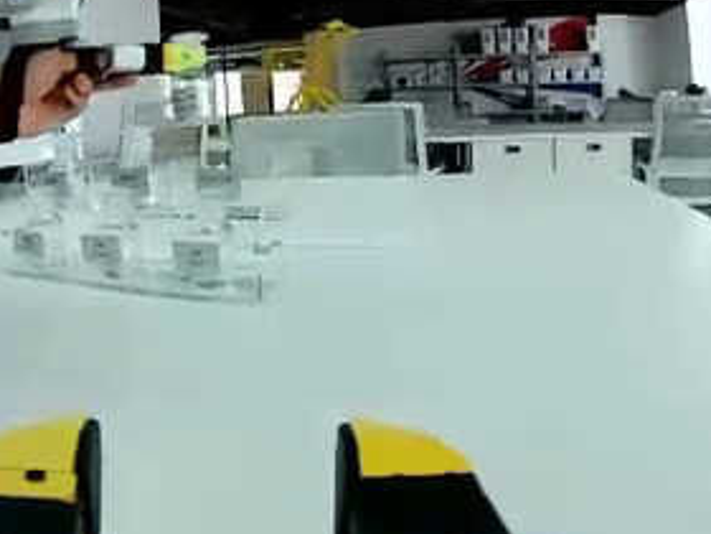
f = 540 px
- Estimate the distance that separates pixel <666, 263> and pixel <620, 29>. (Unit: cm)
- around 554.8 cm
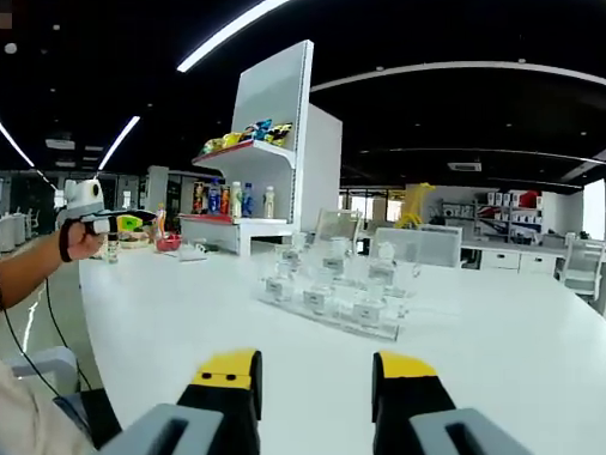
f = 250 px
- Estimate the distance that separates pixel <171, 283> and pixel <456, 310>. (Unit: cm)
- around 73.7 cm
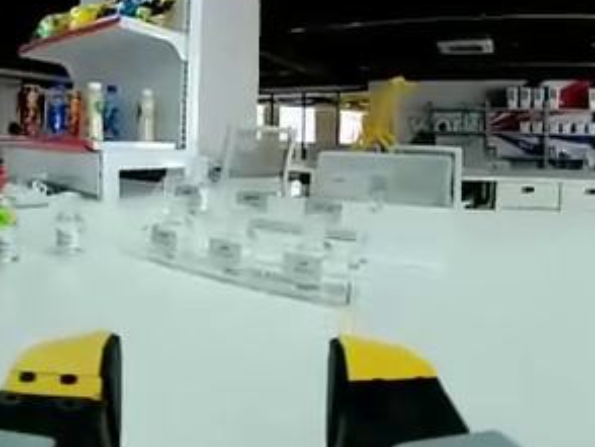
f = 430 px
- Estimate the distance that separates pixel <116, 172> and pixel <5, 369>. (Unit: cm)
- around 94.7 cm
